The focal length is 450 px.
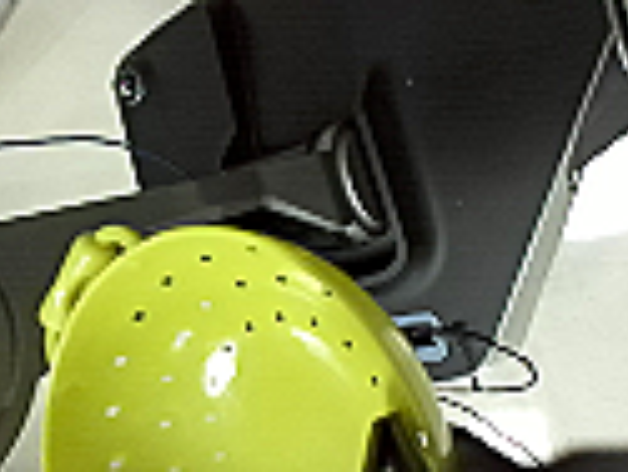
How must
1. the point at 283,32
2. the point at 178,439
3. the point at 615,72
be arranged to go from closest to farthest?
the point at 178,439
the point at 615,72
the point at 283,32

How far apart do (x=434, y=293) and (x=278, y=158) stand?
209 millimetres

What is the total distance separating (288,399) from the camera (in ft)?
0.563

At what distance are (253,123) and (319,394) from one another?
50.6 cm

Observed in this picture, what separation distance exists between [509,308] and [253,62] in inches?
17.99

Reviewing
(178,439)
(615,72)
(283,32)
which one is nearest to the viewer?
(178,439)

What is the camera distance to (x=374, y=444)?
13.6 centimetres

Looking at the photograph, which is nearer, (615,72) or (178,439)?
(178,439)

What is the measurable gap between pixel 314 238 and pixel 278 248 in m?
0.283

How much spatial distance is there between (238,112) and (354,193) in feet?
0.884

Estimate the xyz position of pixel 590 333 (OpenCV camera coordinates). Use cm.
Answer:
(43.8, 15.6, 69.1)

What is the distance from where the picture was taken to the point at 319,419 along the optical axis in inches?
6.69

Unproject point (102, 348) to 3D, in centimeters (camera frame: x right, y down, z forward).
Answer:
(-7.5, 4.0, 16.7)

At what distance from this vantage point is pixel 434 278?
44.9 centimetres

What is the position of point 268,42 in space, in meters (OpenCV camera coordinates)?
(-0.059, -0.257, 0.607)

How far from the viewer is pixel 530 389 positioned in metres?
0.743

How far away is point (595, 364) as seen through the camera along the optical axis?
699 mm

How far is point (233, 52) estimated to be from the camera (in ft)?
2.070

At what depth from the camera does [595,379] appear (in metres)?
0.704

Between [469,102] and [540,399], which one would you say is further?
[540,399]

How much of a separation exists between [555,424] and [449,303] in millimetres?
489

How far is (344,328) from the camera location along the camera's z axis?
17.0cm
